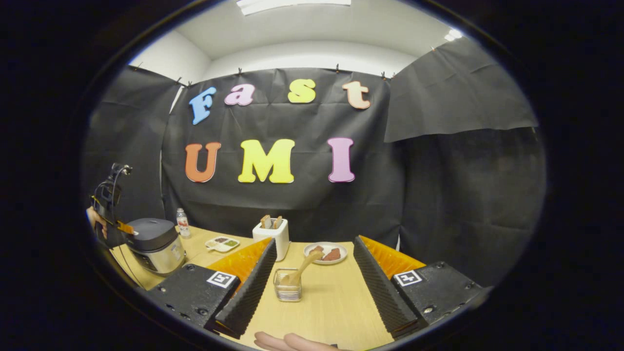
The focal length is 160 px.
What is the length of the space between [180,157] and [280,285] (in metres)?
1.142

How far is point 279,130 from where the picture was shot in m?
0.934

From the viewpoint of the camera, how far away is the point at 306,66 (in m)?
0.950

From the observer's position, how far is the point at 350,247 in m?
0.694

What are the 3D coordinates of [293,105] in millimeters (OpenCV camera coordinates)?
(-123, -546, 933)

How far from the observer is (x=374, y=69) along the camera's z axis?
1.007 meters

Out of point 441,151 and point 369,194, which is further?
point 369,194

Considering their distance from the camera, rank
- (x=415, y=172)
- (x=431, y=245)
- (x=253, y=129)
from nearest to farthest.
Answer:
(x=431, y=245), (x=415, y=172), (x=253, y=129)

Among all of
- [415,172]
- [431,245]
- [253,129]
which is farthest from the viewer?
[253,129]

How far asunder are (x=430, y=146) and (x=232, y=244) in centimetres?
120.0

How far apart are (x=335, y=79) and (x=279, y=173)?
2.966 feet

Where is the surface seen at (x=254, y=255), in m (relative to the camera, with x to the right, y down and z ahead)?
(-0.047, 0.072, 0.109)

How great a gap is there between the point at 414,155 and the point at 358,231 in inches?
25.86

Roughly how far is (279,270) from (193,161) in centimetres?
97.4

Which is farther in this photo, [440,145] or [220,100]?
[220,100]

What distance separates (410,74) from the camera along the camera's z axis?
0.682 meters

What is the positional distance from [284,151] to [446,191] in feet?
3.101

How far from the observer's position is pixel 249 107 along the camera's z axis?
909 millimetres

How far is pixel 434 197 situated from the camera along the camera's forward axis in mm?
641

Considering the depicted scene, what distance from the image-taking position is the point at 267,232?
1.824 feet

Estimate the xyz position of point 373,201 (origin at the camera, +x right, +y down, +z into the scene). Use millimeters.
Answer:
(389, 167, 936)

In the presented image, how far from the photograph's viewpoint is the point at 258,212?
35.37 inches
